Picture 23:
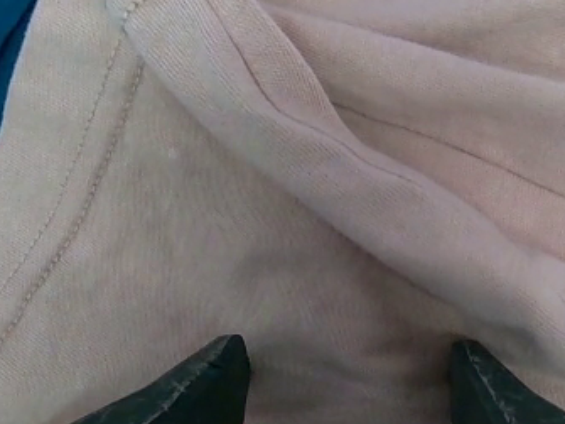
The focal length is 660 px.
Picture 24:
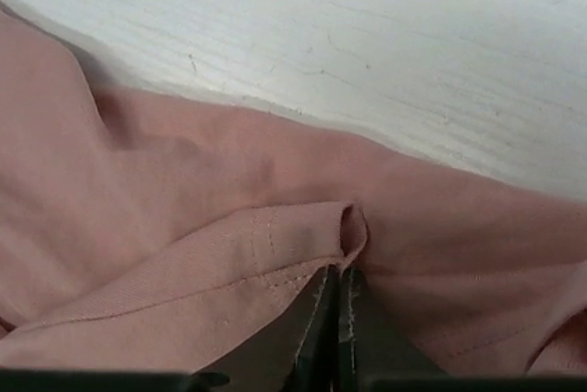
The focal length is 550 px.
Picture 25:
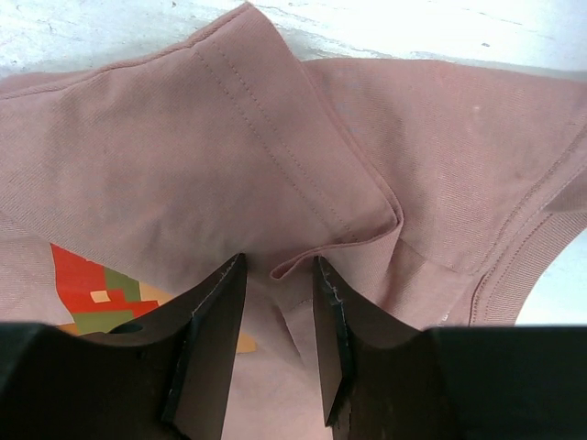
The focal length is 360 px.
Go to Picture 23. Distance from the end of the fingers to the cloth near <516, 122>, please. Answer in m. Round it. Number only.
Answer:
0.07
